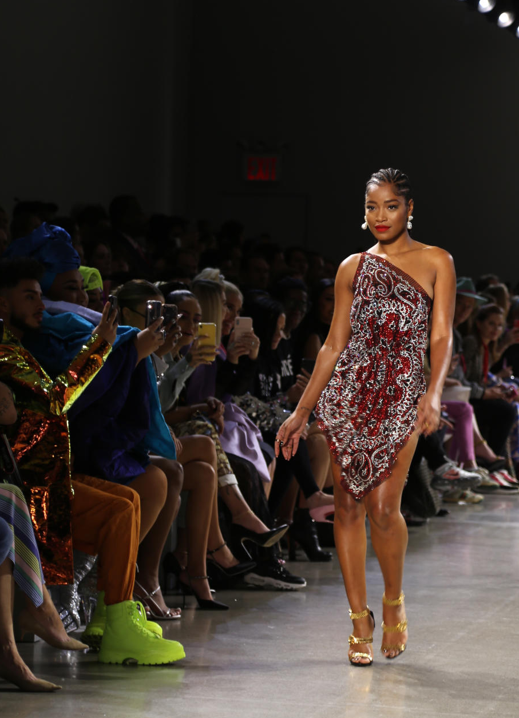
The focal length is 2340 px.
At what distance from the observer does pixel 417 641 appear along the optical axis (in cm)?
672

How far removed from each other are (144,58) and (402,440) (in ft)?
48.4

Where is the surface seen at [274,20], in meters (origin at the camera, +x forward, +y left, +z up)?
(23.83, -0.15, 3.45)

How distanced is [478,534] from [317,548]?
1.58 m

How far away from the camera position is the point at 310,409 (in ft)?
20.5

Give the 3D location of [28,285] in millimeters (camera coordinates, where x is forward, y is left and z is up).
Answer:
(6603, 650, 206)

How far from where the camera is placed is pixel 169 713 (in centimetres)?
523

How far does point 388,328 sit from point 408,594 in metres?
2.04

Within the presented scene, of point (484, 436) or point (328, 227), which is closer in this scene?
point (484, 436)

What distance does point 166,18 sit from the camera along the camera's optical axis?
22.0m

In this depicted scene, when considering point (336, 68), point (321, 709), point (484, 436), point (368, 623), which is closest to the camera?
point (321, 709)

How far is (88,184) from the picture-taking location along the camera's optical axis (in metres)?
18.3

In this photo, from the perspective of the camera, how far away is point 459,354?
44.3 feet

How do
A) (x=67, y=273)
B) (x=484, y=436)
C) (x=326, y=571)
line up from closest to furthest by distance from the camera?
(x=67, y=273)
(x=326, y=571)
(x=484, y=436)

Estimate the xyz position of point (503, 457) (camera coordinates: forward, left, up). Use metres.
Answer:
(14.55, -1.52, -0.62)

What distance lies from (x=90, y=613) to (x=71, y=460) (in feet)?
2.08

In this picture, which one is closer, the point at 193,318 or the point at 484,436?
the point at 193,318

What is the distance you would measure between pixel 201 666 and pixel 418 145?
17.9 metres

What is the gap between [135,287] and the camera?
7712mm

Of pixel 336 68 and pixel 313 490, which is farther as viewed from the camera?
pixel 336 68

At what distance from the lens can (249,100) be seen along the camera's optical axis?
2419 centimetres

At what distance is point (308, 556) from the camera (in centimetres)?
959

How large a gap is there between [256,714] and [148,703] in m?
0.29
